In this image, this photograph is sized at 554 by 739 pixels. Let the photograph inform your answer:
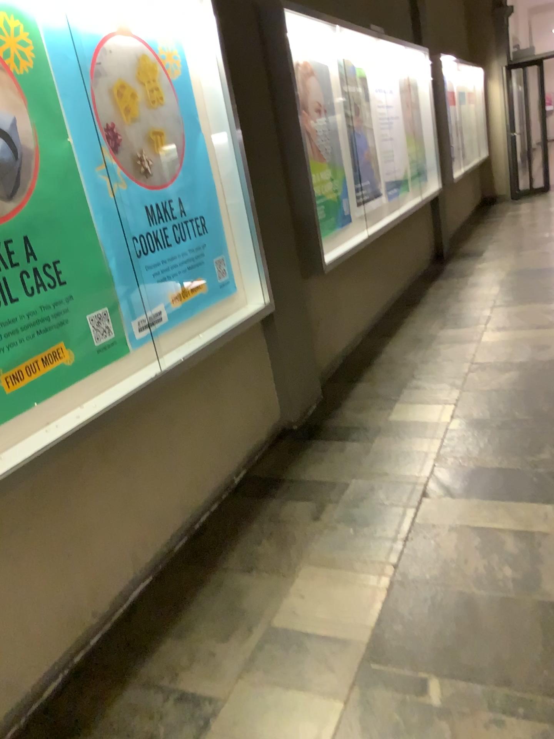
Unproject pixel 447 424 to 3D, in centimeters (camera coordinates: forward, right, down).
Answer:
(315, 88, 32)

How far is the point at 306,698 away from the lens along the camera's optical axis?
1.72 metres

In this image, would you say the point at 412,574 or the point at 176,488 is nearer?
the point at 412,574

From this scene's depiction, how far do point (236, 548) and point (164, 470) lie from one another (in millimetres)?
427

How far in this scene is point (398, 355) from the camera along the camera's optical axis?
166 inches

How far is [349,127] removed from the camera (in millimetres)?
4488

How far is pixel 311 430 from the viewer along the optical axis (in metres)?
3.37

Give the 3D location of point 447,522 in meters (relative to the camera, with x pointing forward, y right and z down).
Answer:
(2.36, 0.66, 0.62)

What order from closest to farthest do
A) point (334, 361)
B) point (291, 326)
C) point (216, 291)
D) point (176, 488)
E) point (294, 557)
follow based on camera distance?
point (294, 557)
point (176, 488)
point (216, 291)
point (291, 326)
point (334, 361)

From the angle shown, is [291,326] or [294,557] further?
[291,326]

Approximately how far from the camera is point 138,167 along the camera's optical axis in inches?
92.1

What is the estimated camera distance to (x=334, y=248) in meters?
4.11

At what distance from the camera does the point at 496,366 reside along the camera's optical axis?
12.4 feet

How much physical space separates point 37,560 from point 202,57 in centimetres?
219

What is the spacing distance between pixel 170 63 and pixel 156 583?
2.08 m

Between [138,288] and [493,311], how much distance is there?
3309mm

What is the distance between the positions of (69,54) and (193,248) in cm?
87

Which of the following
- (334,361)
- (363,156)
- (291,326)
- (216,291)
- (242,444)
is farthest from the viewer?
(363,156)

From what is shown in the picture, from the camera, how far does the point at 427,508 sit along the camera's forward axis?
247cm

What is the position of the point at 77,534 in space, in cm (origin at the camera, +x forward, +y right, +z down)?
(204, -66, 57)

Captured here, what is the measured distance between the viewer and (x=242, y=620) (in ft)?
6.72

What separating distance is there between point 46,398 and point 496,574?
1577mm

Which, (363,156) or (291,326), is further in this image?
(363,156)
